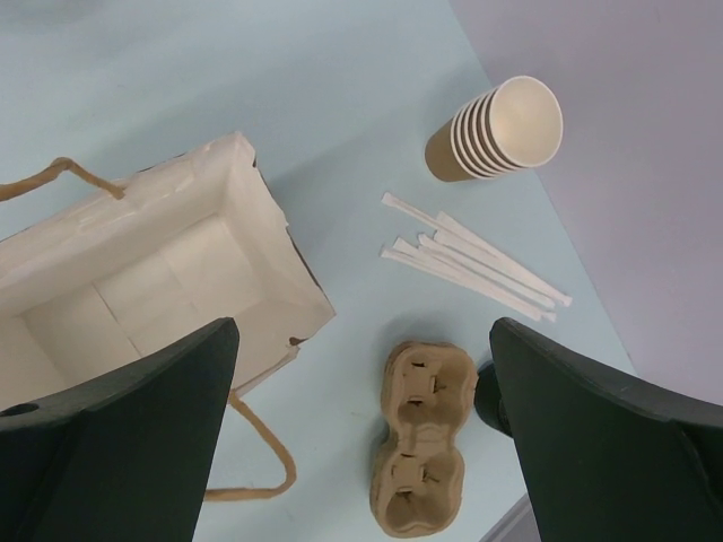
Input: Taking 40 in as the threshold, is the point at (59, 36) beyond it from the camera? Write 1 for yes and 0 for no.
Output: 0
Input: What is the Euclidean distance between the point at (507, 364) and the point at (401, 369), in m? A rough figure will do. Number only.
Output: 0.36
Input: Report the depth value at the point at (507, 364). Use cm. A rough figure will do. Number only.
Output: 13
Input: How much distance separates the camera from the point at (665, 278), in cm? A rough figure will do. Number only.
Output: 55
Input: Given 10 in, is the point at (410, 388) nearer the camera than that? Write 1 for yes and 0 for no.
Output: 0
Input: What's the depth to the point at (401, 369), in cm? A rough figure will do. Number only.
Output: 48
